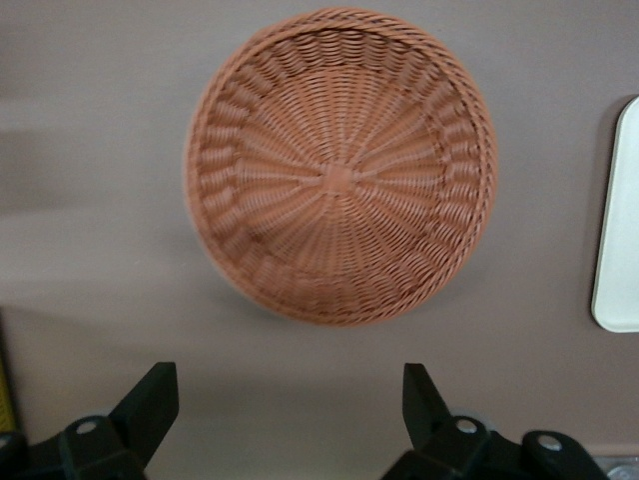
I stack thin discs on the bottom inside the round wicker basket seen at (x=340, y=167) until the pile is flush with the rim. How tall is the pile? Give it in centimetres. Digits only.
4.6
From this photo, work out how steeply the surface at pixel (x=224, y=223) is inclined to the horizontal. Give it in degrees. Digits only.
47
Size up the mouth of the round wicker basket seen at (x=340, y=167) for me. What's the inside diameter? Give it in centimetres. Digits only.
27.3
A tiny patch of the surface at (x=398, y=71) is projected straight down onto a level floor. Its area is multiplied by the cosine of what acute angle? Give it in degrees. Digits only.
59
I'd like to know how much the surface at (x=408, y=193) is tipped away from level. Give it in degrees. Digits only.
2
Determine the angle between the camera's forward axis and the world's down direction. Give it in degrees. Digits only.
13
